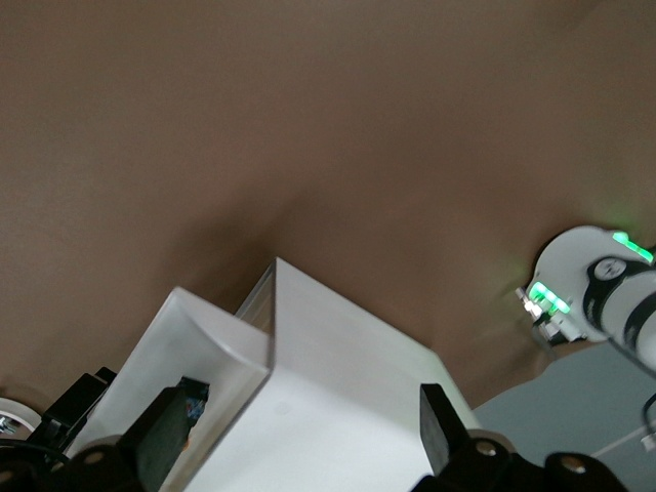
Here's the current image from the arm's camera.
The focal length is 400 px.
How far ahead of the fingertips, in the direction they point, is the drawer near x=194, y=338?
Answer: 8.5 inches
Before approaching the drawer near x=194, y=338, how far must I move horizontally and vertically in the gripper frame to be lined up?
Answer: 4.7 inches left; 2.1 inches down
